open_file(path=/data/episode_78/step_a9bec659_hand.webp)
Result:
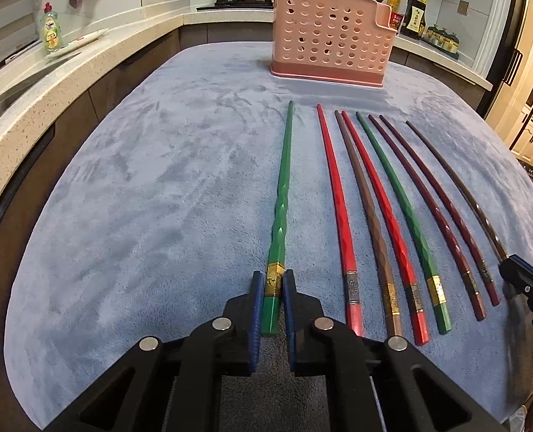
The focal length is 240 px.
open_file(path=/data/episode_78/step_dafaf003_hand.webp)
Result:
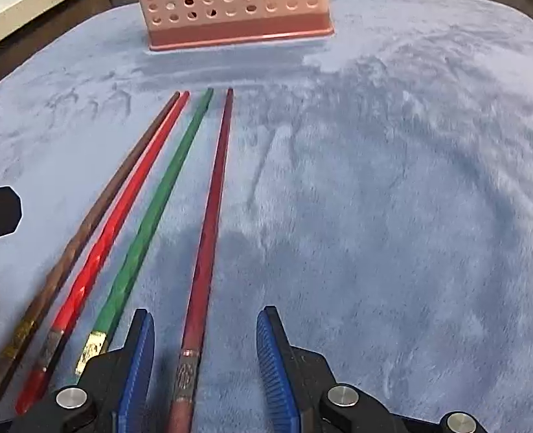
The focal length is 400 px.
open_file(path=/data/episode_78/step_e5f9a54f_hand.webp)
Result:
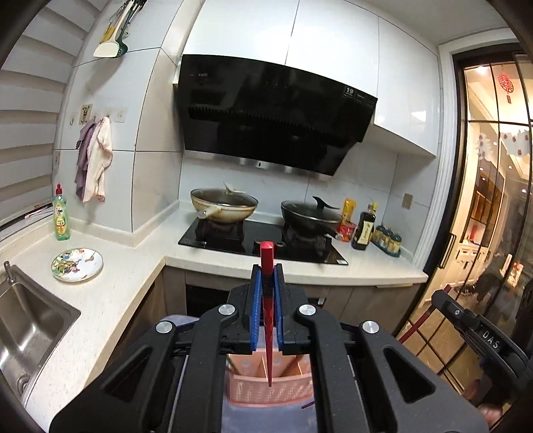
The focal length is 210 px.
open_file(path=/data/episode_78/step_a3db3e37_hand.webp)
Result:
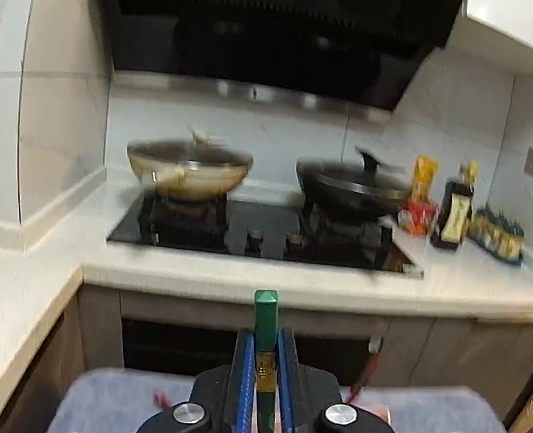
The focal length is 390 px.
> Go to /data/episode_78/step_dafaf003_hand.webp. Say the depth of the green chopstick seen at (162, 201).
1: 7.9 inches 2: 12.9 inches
1
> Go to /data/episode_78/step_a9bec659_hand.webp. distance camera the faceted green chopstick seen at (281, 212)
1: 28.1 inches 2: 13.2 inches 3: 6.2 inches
3
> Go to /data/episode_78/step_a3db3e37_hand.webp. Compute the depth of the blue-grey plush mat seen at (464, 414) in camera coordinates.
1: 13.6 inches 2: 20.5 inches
2
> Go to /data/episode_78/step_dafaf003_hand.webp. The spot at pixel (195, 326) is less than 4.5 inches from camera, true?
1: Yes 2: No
2
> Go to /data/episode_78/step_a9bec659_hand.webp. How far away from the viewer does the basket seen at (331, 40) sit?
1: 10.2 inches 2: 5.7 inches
1
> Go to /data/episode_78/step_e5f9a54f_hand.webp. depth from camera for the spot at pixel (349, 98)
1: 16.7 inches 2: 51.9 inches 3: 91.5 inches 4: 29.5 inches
4
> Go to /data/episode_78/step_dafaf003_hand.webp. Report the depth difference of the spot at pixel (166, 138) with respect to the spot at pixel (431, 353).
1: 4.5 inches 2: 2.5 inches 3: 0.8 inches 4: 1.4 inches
1
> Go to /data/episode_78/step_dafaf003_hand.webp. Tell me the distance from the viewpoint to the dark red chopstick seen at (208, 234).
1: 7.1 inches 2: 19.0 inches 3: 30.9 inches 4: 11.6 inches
1
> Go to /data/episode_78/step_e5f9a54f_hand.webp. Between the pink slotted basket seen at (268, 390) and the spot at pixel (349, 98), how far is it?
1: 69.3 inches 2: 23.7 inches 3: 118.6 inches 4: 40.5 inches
4
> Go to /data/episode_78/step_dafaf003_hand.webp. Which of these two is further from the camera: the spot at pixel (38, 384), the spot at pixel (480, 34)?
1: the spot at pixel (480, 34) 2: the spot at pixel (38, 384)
1
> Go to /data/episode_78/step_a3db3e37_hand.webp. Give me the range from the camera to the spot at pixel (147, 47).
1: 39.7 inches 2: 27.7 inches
1
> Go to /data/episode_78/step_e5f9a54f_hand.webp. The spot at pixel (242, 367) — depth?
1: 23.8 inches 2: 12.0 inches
2
